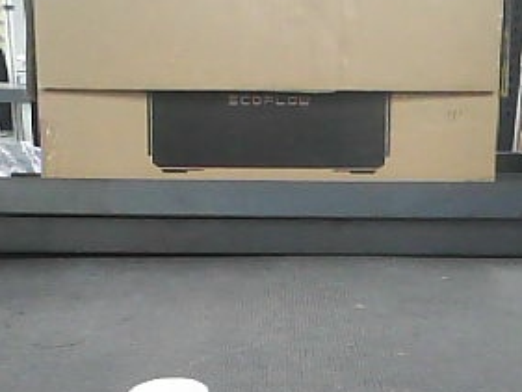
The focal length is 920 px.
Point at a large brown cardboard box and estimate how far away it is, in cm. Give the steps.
Location: (192, 58)
Edges: (38, 66), (498, 66)
Span in the image = 498 − 38 = 460 px
Real span ≈ 43.9 cm
Depth = focal length × real span ÷ span in the image = 920 × 43.9 ÷ 460 = 87.8 cm
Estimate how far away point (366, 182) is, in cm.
86.7
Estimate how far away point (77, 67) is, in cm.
87.2
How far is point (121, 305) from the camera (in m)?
0.782
